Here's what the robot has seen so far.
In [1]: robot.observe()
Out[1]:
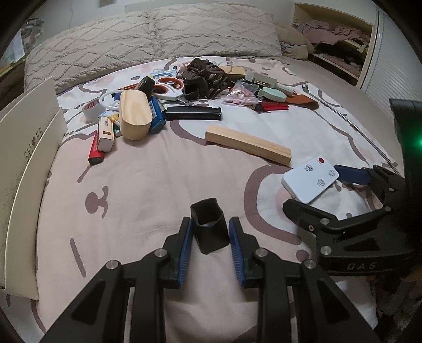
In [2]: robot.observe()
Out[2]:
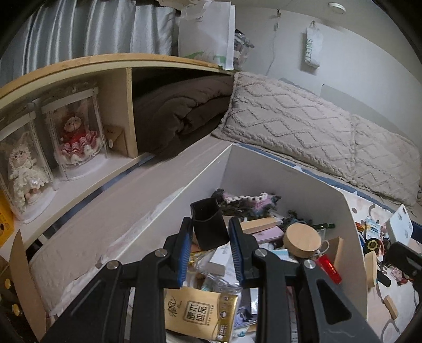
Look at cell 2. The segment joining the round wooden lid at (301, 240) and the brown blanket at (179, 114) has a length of 39.6 cm.
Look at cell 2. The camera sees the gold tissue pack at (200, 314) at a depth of 11.3 cm.
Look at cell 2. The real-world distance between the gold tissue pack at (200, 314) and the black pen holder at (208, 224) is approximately 9.6 cm.
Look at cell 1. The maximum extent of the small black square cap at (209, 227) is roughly 3.8 cm.
